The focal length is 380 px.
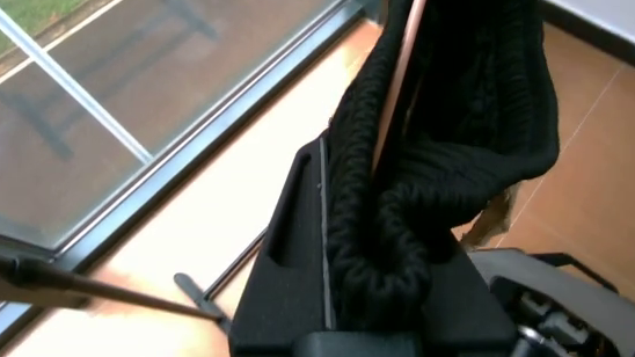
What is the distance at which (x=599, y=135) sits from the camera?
1.386m

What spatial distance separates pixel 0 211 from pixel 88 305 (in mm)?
387

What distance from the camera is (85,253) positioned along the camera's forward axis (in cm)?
127.6

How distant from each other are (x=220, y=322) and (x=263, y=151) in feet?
2.067

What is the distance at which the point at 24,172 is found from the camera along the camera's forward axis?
43.26 inches

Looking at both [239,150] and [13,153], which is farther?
[239,150]

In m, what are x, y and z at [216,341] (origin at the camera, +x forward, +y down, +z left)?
(1.179, 0.504, 0.316)

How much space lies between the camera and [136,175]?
1387mm

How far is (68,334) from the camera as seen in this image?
119.6 centimetres

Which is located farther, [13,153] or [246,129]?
[246,129]

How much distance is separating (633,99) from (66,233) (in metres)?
2.179

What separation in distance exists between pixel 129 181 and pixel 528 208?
55.76 inches

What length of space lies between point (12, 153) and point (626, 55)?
2.127m

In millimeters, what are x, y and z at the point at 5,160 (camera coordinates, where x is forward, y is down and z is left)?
(1025, -50, 859)

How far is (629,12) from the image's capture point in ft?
4.384

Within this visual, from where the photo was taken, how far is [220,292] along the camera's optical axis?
1254mm

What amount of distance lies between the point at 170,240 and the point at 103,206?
0.279m

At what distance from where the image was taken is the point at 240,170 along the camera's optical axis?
1.428 m

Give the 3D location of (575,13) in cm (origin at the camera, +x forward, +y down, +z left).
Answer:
(146.4, -66.0, -102.8)

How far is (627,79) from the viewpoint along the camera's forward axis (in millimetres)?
1463
